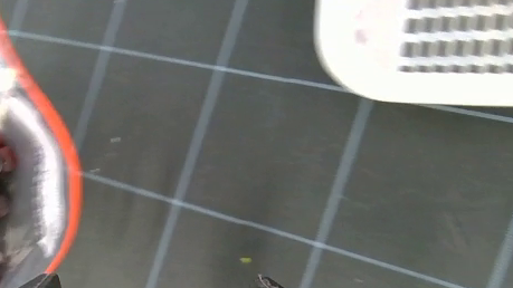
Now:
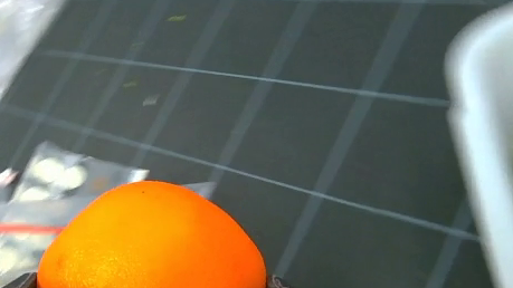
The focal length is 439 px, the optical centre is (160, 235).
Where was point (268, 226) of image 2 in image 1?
[170, 113]
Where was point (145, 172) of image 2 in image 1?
[20, 66]
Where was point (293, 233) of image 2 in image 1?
[198, 119]
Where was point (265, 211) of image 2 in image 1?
[164, 96]
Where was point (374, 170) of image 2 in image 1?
[279, 31]
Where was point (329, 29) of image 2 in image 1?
out of view
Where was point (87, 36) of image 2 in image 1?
out of view
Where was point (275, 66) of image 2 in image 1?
out of view
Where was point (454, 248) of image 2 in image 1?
[366, 112]
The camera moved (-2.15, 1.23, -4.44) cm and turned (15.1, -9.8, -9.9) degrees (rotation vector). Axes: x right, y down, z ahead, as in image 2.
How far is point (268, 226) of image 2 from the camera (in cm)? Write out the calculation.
In image 1: (170, 113)
Lens distortion: small
With the camera's turn undone = (170, 113) rotated by (-15.1, 9.8, 9.9) degrees = (255, 240)
Disparity in y = 240 − 226 = 14 px
Pixels from centre = 240 − 235 = 5 px
Depth = (focal length × move down − pixels from centre × move ahead) / disparity = (439 × 1.23 − 5 × (-4.44)) / 14 = (539.97 − (-22.2)) / 14 = 562.17 / 14 = 40.2 cm
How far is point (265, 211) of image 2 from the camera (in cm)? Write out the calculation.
In image 1: (164, 96)
Lens distortion: small
With the camera's turn undone = (164, 96) rotated by (-15.1, 9.8, 9.9) degrees = (252, 223)
Disparity in x = 252 − 265 = -13 px
Pixels from centre = 252 − 160 = 92 px
Depth = (focal length × move right − pixels from centre × move ahead) / disparity = (439 × (-2.15) − 92 × (-4.44)) / (-13) = (-943.85 − (-408.48)) / (-13) = -535.37 / (-13) = 41.2 cm
